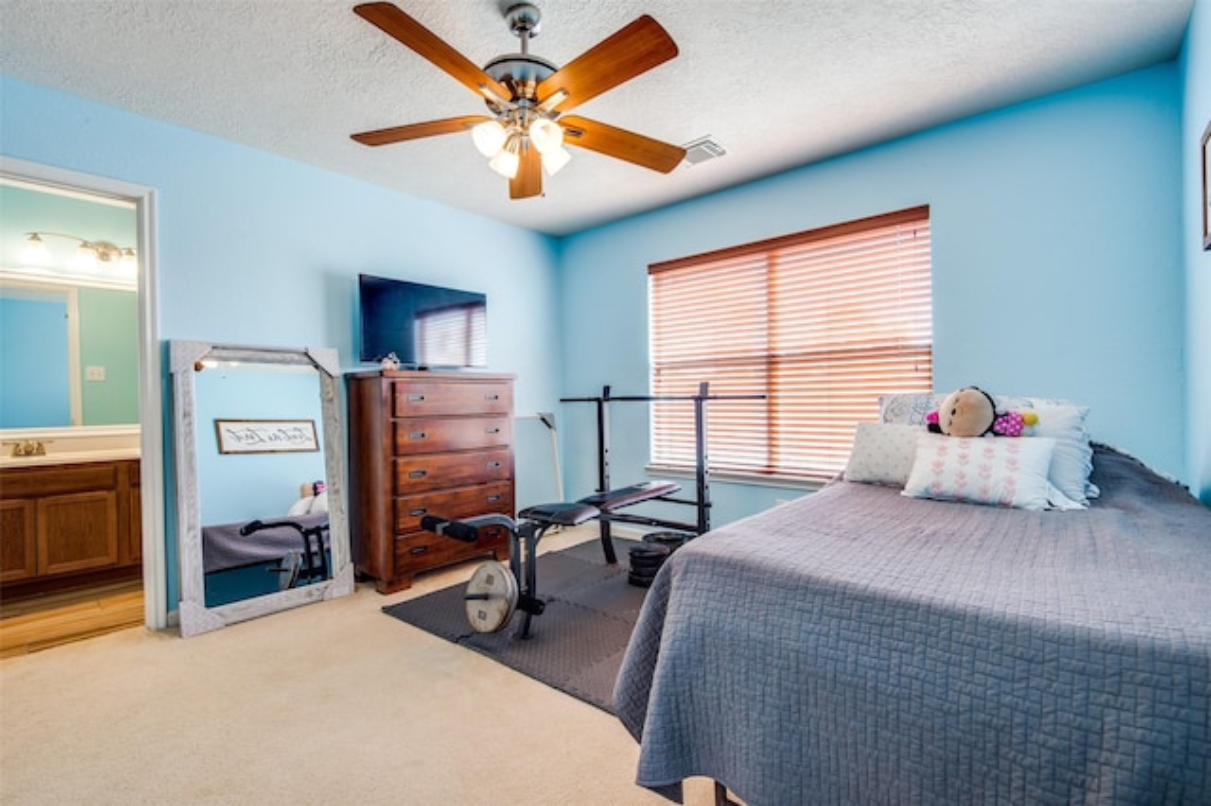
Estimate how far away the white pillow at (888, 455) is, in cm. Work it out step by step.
Edge pixels: (850, 451), (914, 459)
Physical size ~ 28.1 cm
Size in the image = sqrt((914 - 850)**2 + (459 - 451)**2) = 64 px
Focal length ~ 560 px
Distance from the camera = focal length * physical size / size in the image = 560 * 28.1 / 64 = 245.9 cm
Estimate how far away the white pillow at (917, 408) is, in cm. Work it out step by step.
Edge pixels: (878, 398), (948, 395)
Physical size ~ 32.8 cm
Size in the image = sqrt((948 - 878)**2 + (398 - 395)**2) = 70 px
Distance from the camera = focal length * physical size / size in the image = 560 * 32.8 / 70 = 262.4 cm
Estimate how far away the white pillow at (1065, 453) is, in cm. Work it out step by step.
Edge pixels: (1065, 403), (1078, 503)
Physical size ~ 38.2 cm
Size in the image = sqrt((1078 - 1065)**2 + (503 - 403)**2) = 101 px
Distance from the camera = focal length * physical size / size in the image = 560 * 38.2 / 101 = 211.8 cm
